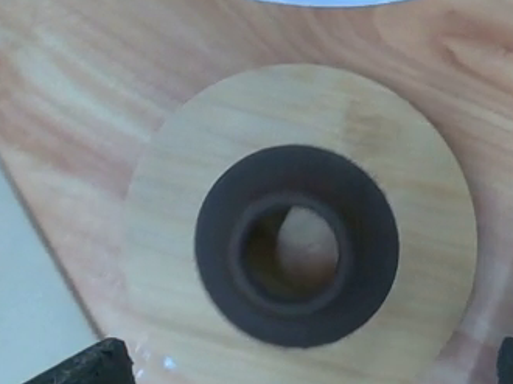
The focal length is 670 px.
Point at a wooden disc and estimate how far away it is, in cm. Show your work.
Position in the image: (282, 106)
Edge pixels: (128, 239), (476, 239)
Size in pixels = 476 - 128 = 348 px
True size: about 11.8 cm
Depth = focal length * true size / size in pixels = 670 * 11.8 / 348 = 22.7 cm
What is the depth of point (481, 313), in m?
0.235
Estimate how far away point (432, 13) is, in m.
0.219
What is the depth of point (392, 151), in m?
0.216
